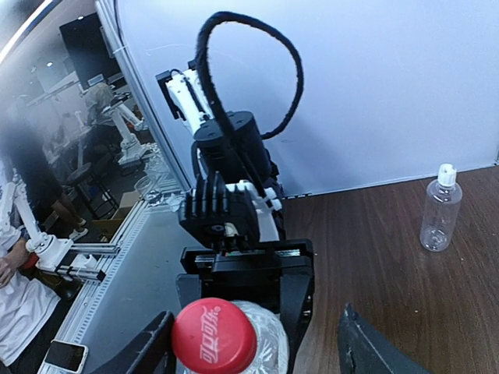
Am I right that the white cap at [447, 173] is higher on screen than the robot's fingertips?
Yes.

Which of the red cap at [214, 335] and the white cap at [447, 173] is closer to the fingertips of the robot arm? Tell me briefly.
closer: the red cap

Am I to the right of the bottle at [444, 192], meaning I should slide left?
No

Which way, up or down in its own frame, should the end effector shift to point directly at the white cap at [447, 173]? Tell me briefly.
You'd move down.

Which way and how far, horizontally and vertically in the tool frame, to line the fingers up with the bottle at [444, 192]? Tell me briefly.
You'd move 32.2 centimeters to the right and 7.2 centimeters down.

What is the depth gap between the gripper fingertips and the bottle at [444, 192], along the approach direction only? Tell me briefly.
27.2 centimeters in the pointing direction.

